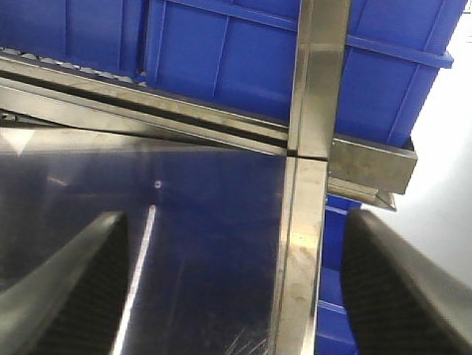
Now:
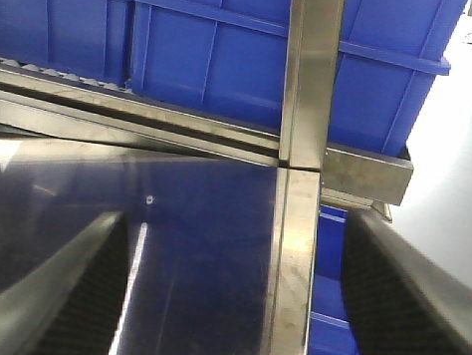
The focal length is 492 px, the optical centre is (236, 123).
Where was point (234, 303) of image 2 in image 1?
[247, 278]
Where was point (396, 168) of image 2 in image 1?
[401, 158]
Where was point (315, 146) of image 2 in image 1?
[322, 136]
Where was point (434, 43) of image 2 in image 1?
[438, 37]
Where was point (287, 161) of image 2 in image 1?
[295, 150]
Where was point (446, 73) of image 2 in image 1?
[449, 66]
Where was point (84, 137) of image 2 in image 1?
[100, 127]
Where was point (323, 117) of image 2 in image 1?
[330, 108]
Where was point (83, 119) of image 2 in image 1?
[99, 110]
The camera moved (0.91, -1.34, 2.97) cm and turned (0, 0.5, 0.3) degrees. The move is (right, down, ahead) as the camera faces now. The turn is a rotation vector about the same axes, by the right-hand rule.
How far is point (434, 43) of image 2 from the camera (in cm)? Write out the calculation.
In image 1: (438, 37)
Lens distortion: small
With the camera's turn undone = (438, 37) rotated by (0, -0.5, -0.3) degrees = (433, 36)
Shift in y = 36 - 43 = -7 px, too small to triangulate
Depth by eye ≈ 69.3 cm
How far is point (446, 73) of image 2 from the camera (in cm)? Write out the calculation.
In image 1: (449, 66)
Lens distortion: small
With the camera's turn undone = (449, 66) rotated by (0, -0.5, -0.3) degrees = (444, 65)
Shift in y = 65 - 73 = -8 px, too small to triangulate
Depth by eye ≈ 68.8 cm
